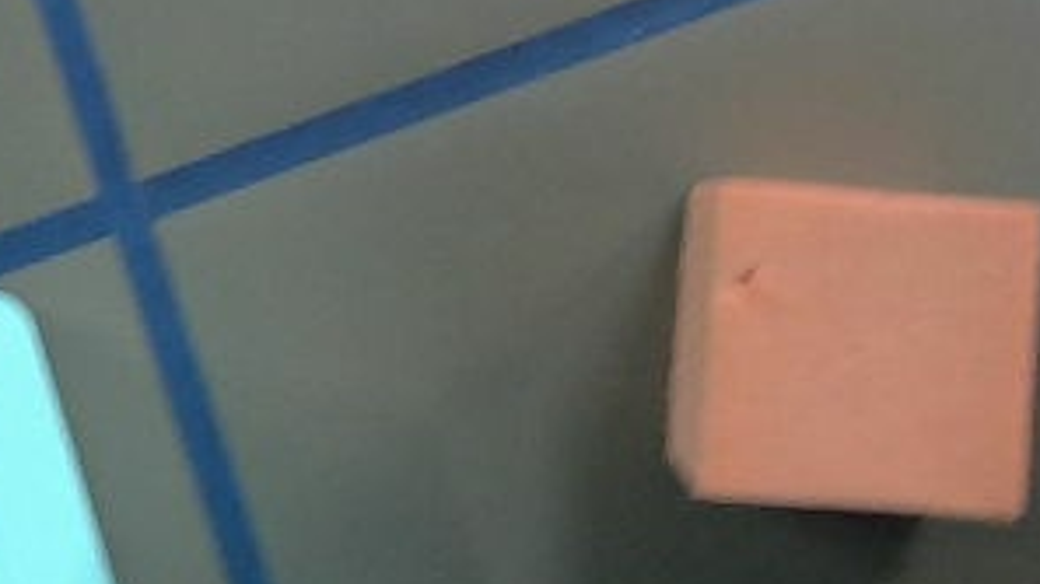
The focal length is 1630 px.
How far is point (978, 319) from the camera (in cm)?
31.7
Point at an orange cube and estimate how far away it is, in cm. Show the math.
Location: (859, 340)
Endpoints: (844, 509), (868, 191)
Size in the image = sqrt((868 - 844)**2 + (509 - 191)**2) = 319 px
Actual size ~ 6.2 cm
Distance = focal length * actual size / size in the image = 1630 * 6.2 / 319 = 31.7 cm
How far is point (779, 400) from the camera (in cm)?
31.9
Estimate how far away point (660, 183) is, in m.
0.380
